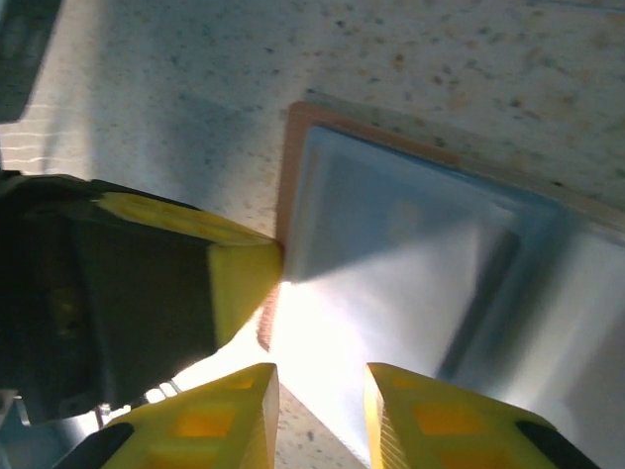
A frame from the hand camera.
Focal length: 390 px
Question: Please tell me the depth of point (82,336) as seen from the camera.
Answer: 10.8 cm.

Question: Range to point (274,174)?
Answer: 14.5 cm.

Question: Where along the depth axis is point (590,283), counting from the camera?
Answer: 7.7 cm.

